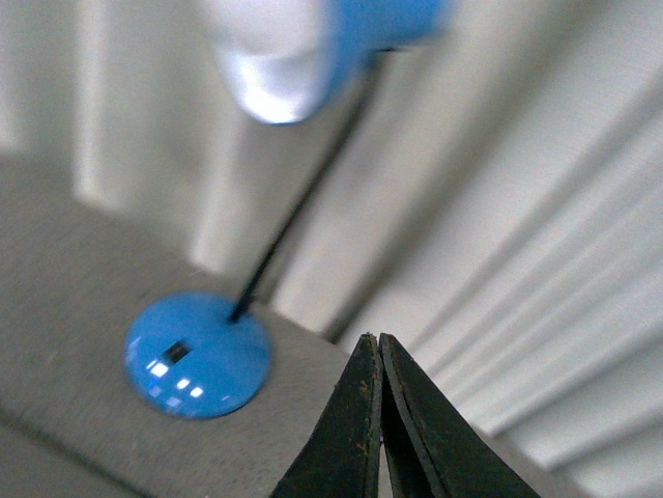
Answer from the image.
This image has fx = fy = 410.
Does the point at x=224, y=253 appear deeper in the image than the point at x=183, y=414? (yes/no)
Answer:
yes
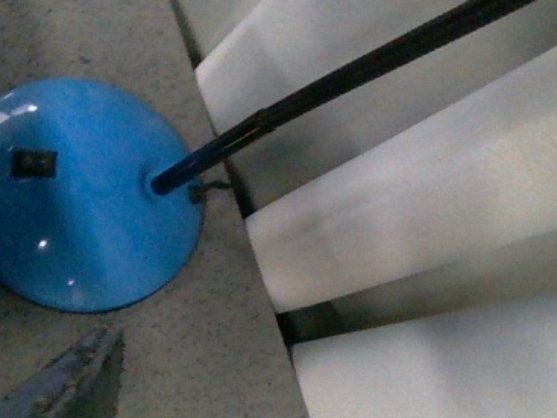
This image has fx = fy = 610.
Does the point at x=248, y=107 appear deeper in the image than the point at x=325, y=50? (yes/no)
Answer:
yes
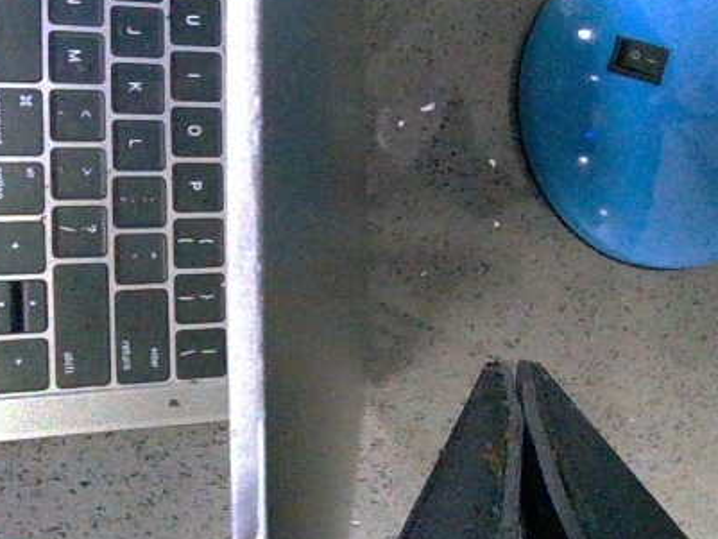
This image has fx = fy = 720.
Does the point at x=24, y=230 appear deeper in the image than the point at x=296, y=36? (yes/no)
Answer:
yes
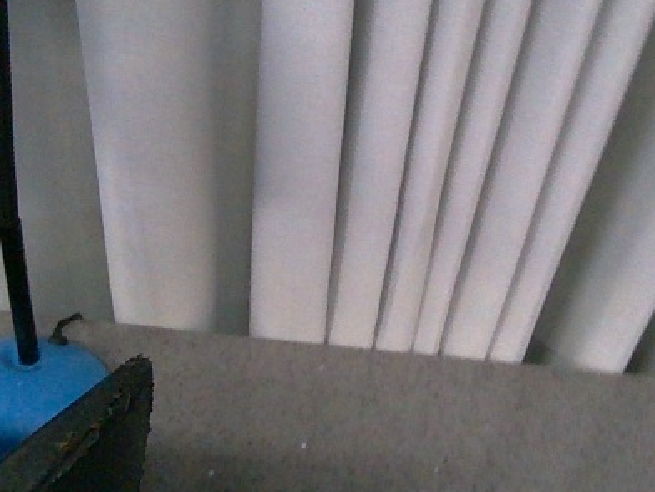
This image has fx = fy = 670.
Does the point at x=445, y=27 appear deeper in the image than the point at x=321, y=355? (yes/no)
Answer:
no
